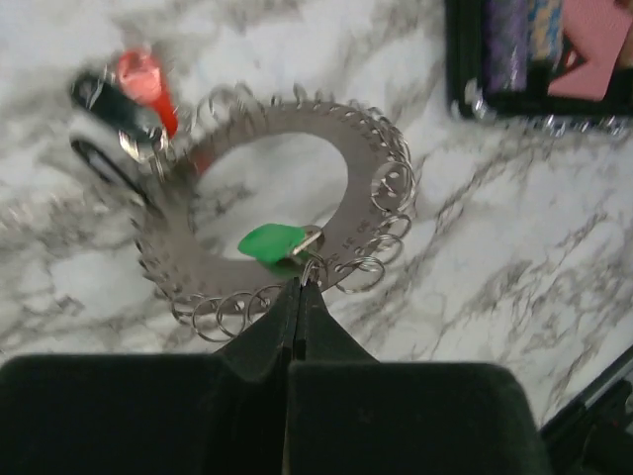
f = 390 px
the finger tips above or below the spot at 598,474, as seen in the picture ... above
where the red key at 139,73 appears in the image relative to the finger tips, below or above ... above
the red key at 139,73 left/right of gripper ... left
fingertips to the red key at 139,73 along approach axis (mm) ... 130
